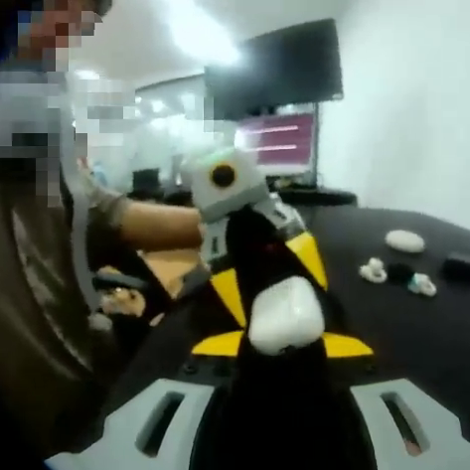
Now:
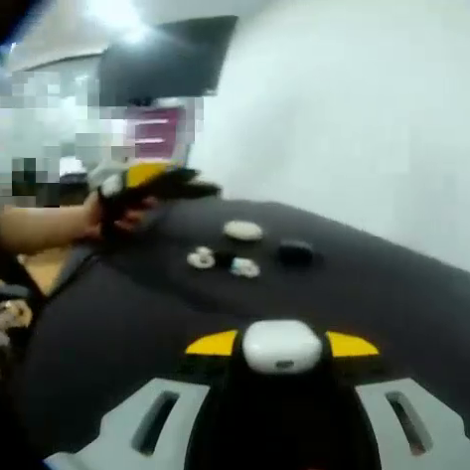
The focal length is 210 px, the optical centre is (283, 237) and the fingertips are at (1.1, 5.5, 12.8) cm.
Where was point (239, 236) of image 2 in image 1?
[402, 248]
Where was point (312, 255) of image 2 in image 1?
out of view
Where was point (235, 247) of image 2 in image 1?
[399, 260]
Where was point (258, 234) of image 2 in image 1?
[421, 246]
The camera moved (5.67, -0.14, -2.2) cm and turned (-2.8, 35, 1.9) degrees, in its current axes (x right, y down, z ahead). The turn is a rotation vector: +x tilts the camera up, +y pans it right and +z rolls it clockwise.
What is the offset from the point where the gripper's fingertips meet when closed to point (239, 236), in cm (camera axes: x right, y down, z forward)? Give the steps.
Match in image 1: (402, 248)
Lens distortion: too large to triangulate
Estimated depth ≈ 33.9 cm
Right of the camera = (x - centre x) · depth / focal length = (239 - 283) · 33.9 / 210 = -7.1 cm
Down from the camera = (y - centre y) · depth / focal length = (236 - 237) · 33.9 / 210 = -0.2 cm
From the fingertips = (right, down, depth) - fingertips = (-7.1, -0.2, 33.9) - (1.1, 5.5, 12.8) = (-8.2, -5.7, 21.1) cm
Between the fingers? no
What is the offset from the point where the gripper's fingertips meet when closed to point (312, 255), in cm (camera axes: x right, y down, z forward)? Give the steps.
Match in image 1: out of view, so can't triangulate
Estimated depth ≈ 30.7 cm
Right of the camera = (x - centre x) · depth / focal length = (312 - 283) · 30.7 / 210 = 4.2 cm
Down from the camera = (y - centre y) · depth / focal length = (255 - 237) · 30.7 / 210 = 2.6 cm
From the fingertips = (right, down, depth) - fingertips = (4.2, 2.6, 30.7) - (1.1, 5.5, 12.8) = (3.1, -2.9, 17.9) cm
Between the fingers? no
